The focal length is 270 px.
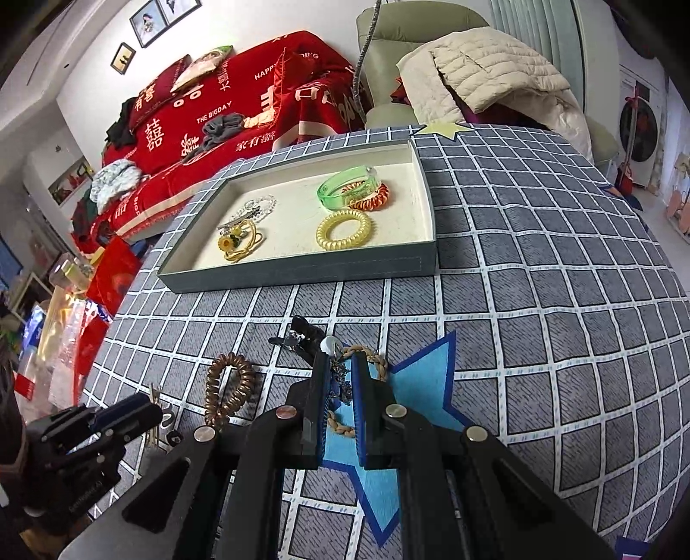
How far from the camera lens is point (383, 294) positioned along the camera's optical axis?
202mm

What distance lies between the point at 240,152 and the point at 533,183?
44.81 inches

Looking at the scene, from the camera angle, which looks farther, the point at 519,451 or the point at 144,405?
the point at 144,405

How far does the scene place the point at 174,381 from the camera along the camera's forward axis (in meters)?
0.20

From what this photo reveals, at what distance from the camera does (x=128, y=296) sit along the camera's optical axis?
32.0 centimetres

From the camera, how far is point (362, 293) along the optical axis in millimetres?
207

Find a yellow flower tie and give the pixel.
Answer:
(237, 244)

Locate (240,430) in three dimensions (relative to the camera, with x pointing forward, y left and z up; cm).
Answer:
(6.9, 2.9, -4.1)

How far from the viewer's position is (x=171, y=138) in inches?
56.52

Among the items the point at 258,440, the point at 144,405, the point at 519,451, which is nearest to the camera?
the point at 258,440

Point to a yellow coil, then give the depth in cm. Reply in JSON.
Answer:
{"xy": [344, 229], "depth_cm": 25.7}

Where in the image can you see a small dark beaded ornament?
(339,381)

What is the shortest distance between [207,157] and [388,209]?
123.0 centimetres

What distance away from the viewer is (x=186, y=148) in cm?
146.1

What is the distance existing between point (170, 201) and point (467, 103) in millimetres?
1461

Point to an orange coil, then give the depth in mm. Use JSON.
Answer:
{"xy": [373, 198], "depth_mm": 260}

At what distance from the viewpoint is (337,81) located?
963mm

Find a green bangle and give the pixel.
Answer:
[347, 185]

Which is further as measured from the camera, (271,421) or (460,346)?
(460,346)

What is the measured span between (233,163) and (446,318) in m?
0.60

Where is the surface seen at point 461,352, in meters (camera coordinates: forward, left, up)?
(0.156, -0.080, -0.037)

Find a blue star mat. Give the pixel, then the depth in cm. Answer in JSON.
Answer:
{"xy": [414, 401], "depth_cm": 14.6}

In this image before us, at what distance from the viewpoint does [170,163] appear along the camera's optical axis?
153.7cm
